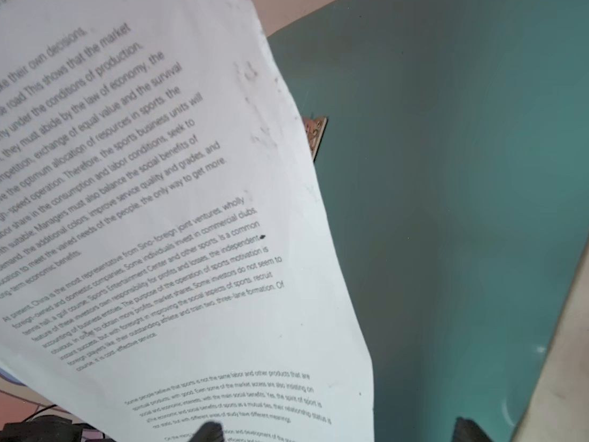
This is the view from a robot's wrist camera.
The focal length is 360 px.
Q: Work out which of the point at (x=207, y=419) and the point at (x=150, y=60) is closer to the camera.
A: point at (x=150, y=60)
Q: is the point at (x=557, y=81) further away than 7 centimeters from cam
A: yes
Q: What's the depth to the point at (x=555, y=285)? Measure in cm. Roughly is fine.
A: 11
